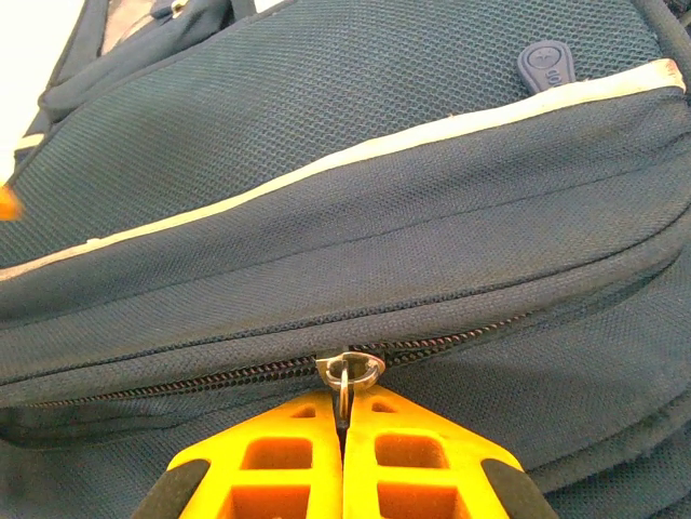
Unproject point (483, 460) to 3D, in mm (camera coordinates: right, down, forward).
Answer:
(21, 31, 63)

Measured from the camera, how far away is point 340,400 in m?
0.08

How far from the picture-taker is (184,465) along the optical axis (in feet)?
0.20

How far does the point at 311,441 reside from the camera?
70mm

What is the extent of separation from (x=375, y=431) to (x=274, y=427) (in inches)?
0.69

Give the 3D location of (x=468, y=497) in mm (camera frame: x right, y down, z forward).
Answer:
(16, 32, 55)

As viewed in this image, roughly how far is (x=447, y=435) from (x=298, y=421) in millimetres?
26

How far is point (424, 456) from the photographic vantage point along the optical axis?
73mm

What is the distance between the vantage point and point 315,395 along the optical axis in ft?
0.28

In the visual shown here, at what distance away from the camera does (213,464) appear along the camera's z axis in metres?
0.06

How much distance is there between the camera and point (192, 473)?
0.197 ft

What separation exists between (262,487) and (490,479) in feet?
0.10

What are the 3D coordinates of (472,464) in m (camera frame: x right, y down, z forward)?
(0.019, 0.031, 0.062)

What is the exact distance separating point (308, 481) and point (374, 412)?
0.02 meters

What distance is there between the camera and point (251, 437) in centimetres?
7.0

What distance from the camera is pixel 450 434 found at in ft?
0.23
